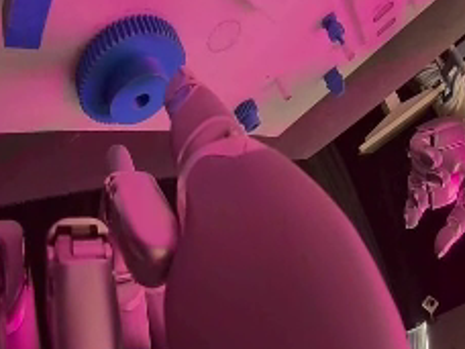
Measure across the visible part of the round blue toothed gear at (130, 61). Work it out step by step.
Physical span ≈ 5.1 cm
Edge pixels: (100, 120), (154, 17)
Apparent span = √((154 − 100)² + (120 − 17)²) = 116 px
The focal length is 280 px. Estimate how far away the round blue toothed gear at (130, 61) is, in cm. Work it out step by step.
Distance from the camera = focal length × physical span ÷ apparent span = 280 × 5.1 ÷ 116 = 12.3 cm
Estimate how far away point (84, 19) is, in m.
0.105
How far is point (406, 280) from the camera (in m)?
2.143
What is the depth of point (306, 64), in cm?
24.0
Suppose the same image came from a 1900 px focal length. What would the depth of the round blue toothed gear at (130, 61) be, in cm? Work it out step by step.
Distance from the camera = focal length × physical span ÷ apparent span = 1900 × 5.1 ÷ 116 = 83.5 cm
